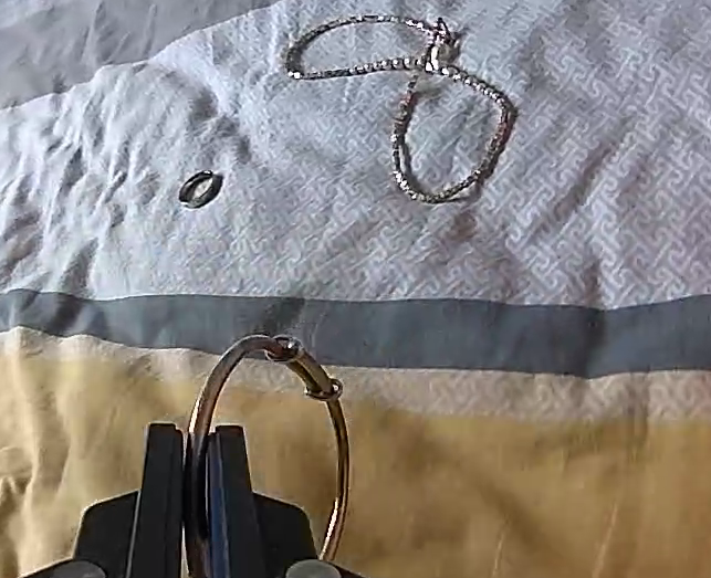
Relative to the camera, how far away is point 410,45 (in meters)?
0.295

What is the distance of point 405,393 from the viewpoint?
0.714 ft

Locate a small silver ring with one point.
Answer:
(202, 188)

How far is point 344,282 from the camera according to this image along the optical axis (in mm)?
248

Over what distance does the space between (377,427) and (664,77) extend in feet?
0.518

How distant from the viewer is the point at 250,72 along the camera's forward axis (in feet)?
1.126

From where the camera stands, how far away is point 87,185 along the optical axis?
14.53 inches

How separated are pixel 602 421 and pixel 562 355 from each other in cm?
2.5

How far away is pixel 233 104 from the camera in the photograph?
335 mm

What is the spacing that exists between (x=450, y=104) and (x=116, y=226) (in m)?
0.180

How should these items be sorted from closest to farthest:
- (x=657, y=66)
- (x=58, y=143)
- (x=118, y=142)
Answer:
(x=657, y=66) < (x=118, y=142) < (x=58, y=143)

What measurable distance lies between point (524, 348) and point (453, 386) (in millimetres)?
25

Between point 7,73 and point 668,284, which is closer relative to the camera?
point 668,284

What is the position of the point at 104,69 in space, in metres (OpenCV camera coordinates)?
(-0.170, -0.154, 0.434)

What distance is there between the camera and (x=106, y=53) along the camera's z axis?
0.451 metres

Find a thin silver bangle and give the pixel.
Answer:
(333, 434)

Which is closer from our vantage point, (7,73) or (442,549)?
(442,549)

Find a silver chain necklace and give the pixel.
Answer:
(421,114)

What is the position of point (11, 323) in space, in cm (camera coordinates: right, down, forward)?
(-18.6, 2.0, 33.9)

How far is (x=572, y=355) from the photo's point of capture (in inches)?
7.76
